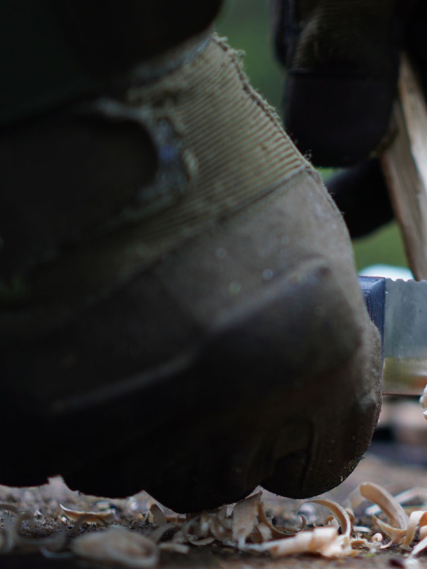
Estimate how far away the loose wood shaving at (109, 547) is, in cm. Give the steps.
Edges: (72, 541), (158, 560)
True size ≈ 2.1 cm
Size in pixels = sqrt((158 - 72)^2 + (560 - 541)^2) = 88 px
Focal length ≈ 3130 px
Depth = focal length * true size / size in pixels = 3130 * 2.1 / 88 = 74.7 cm
